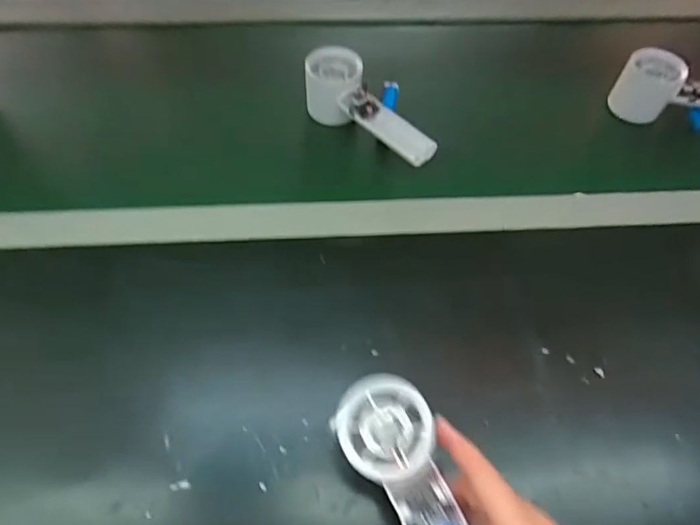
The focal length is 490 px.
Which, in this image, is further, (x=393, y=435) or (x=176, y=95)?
(x=176, y=95)

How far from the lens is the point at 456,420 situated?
362mm

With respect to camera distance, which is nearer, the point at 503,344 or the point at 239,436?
the point at 239,436

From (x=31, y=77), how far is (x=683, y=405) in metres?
0.816

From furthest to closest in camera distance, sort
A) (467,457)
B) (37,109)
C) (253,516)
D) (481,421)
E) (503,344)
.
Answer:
(37,109)
(503,344)
(481,421)
(253,516)
(467,457)

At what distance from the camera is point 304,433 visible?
0.348 metres

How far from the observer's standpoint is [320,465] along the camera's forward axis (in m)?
0.339

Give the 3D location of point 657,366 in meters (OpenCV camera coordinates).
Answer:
(0.242, 0.082, 0.385)

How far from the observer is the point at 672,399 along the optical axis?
14.79 inches

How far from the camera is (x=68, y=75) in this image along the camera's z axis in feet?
2.237

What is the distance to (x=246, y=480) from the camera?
327 millimetres

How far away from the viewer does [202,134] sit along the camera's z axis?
30.29 inches

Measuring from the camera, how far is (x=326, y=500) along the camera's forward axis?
1.083 feet

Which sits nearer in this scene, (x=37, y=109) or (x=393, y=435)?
(x=393, y=435)

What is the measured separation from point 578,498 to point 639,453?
59mm

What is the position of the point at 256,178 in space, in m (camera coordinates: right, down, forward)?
(-0.152, -0.135, 0.793)

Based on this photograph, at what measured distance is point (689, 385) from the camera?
382 mm

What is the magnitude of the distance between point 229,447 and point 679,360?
35.4 cm

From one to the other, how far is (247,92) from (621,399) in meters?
0.672

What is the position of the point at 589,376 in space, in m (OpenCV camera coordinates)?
(0.187, 0.089, 0.381)

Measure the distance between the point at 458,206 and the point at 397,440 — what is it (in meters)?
0.266

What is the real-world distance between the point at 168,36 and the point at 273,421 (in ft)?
2.089

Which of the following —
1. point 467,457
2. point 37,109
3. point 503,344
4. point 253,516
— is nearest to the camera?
point 467,457
